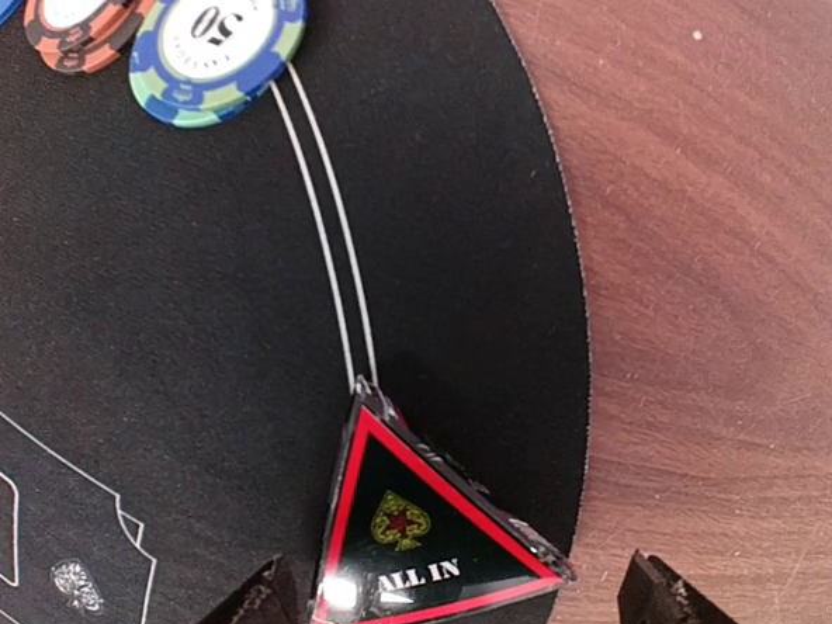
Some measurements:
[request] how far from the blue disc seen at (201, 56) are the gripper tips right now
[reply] About 12.6cm.
